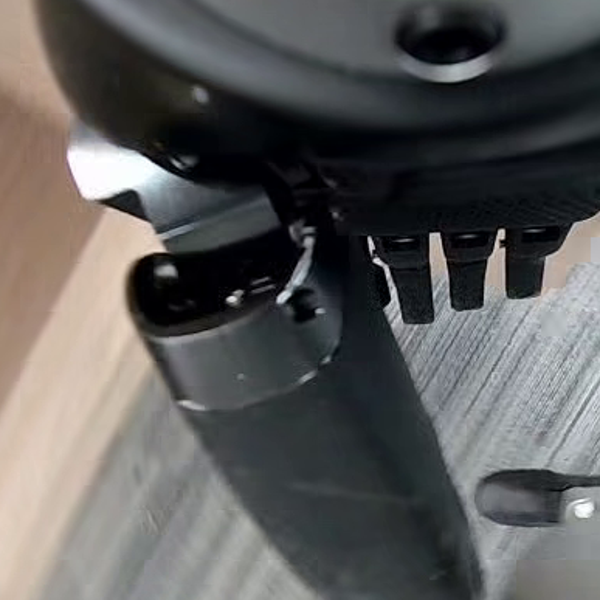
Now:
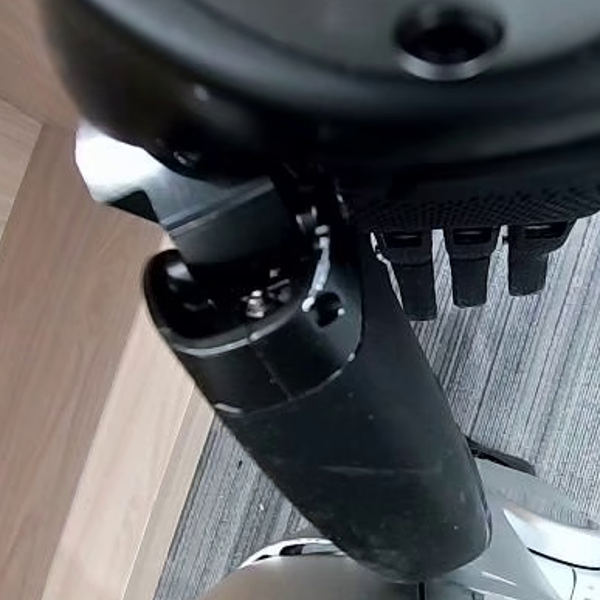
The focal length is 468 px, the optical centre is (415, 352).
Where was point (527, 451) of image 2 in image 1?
hidden
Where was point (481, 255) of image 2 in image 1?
on the gripper
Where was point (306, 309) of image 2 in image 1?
moved
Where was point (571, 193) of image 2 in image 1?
on the gripper
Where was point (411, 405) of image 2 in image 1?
on the gripper
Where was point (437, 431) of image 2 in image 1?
on the gripper
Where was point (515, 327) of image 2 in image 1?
hidden
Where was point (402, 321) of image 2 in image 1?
on the gripper
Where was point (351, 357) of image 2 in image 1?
on the gripper
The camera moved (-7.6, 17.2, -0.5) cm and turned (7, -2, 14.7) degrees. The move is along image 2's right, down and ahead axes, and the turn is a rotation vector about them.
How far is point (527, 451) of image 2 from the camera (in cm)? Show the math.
In image 1: hidden, so can't triangulate
Estimated depth ≈ 57.9 cm
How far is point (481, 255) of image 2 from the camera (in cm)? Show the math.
In image 1: it moves with the camera, so can't triangulate
Estimated depth ≈ 11.2 cm
